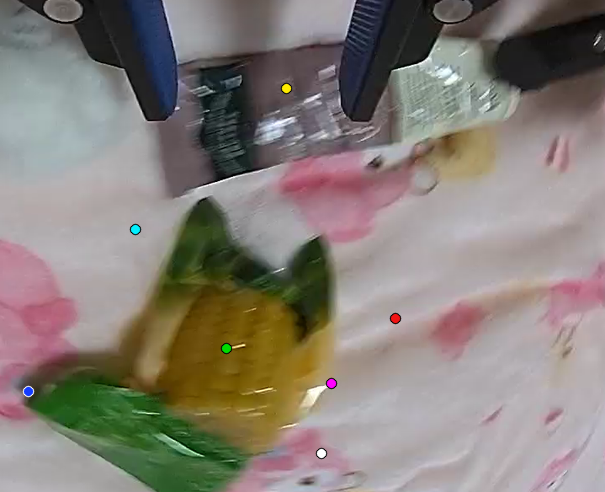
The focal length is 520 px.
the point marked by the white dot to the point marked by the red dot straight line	7.6cm
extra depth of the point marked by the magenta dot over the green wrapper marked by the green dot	4.7cm
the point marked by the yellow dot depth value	15.5cm
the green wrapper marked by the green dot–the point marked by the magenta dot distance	6.5cm
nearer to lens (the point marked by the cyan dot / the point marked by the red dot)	The point marked by the cyan dot
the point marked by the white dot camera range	23.7cm
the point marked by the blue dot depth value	15.8cm
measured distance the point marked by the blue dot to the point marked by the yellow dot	13.4cm
